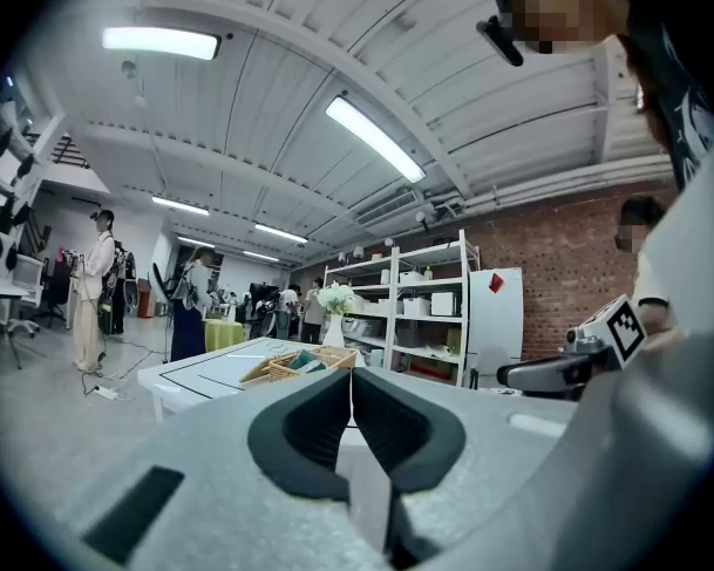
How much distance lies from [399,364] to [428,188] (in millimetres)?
2781

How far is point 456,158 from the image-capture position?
1.769 metres

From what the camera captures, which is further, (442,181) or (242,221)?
(242,221)

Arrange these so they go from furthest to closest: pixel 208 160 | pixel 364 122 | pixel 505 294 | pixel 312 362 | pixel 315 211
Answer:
pixel 315 211 → pixel 208 160 → pixel 505 294 → pixel 364 122 → pixel 312 362

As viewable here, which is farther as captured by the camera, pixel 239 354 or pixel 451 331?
pixel 451 331

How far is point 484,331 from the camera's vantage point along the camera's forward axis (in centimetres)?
155.1

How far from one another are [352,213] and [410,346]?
2567 mm

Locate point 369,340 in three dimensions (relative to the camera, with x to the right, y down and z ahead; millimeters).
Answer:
(197, 836, 2616)

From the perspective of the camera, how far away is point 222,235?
4550 mm

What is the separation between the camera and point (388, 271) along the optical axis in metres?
2.788

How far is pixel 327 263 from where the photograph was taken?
534.5 centimetres

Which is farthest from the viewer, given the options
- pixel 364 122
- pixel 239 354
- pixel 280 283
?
pixel 280 283

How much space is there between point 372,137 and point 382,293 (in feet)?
8.508

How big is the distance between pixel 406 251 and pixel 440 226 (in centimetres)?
77.6

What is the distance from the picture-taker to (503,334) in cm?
140.8

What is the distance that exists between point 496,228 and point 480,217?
0.316m

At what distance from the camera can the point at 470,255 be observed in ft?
7.011

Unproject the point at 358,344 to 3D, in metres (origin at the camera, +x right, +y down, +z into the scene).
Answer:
(0.022, 0.971, 2.848)

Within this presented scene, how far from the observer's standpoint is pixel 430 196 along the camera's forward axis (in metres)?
2.501

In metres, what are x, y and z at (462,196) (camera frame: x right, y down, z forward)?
(1.544, -1.284, 2.196)

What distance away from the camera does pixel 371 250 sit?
421.5cm

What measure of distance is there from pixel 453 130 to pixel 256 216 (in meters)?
4.089
